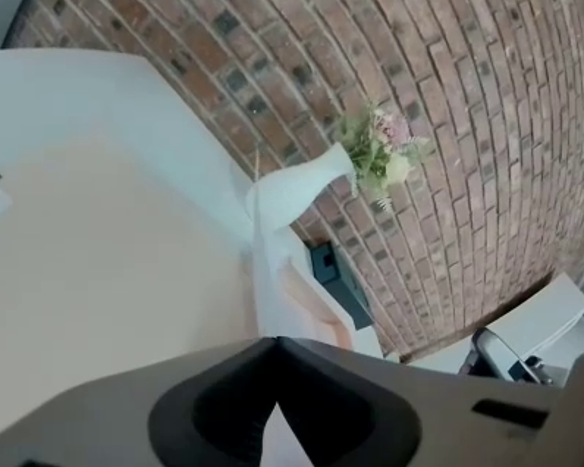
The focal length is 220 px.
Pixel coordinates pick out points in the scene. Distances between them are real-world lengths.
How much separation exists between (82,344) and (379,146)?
0.407 m

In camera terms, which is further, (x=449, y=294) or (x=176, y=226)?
(x=449, y=294)

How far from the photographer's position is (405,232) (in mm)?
669

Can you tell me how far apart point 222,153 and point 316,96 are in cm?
23.8

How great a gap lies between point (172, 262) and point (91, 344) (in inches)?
4.66

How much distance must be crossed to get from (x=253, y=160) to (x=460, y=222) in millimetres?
691

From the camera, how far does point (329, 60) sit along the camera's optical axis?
385 mm

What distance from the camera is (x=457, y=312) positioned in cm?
102.5

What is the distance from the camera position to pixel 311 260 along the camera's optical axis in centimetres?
62.5

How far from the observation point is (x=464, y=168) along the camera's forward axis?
0.546m

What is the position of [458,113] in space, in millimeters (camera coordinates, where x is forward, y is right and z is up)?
(455, 427, 298)

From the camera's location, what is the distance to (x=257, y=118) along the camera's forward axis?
445mm

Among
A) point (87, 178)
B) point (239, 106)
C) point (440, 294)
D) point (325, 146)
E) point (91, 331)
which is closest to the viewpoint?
point (91, 331)

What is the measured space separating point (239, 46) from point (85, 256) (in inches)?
17.93

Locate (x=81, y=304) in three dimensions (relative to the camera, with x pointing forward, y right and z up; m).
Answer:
(0.122, -0.158, -0.055)

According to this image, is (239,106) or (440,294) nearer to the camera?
(239,106)

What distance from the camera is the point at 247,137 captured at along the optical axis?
1.537ft

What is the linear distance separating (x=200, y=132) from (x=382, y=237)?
58.0 cm

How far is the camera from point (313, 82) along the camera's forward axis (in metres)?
0.411

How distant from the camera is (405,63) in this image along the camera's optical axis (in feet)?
1.279

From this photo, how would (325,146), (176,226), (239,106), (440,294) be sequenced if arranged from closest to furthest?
(176,226), (239,106), (325,146), (440,294)

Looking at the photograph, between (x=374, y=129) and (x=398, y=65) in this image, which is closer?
(x=374, y=129)

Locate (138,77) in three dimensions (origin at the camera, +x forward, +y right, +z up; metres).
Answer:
(0.300, -0.277, 0.290)
